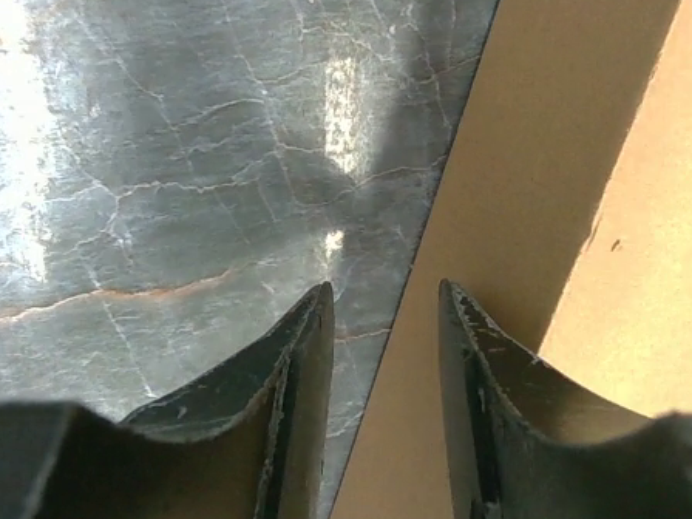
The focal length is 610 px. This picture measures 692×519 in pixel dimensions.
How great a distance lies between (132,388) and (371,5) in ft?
0.396

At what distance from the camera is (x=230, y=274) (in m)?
0.167

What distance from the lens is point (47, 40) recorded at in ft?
0.433

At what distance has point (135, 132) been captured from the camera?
0.476 ft

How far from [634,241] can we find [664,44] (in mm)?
94

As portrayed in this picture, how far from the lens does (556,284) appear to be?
126 millimetres

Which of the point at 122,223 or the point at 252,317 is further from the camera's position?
the point at 252,317

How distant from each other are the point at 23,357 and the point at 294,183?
0.081 m

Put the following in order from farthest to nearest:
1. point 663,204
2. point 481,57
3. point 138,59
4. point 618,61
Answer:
point 663,204 → point 481,57 → point 138,59 → point 618,61

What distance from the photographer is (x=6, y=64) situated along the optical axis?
13.2 cm

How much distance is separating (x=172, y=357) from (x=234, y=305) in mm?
22

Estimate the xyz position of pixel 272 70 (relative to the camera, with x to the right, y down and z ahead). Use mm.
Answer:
(-18, -46, 148)

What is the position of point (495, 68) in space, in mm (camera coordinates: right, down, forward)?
(39, -50, 154)

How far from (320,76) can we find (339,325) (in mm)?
74

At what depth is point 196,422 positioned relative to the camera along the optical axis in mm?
73

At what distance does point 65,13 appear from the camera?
0.131 m

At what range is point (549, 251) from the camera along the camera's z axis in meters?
0.129

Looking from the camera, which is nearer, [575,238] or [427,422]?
[575,238]

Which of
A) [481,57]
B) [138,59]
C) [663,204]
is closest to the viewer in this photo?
[138,59]

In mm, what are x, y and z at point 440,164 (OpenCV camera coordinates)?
(27, -27, 172)

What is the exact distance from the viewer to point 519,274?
0.138 m

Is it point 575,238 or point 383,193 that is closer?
point 575,238

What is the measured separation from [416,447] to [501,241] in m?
0.063
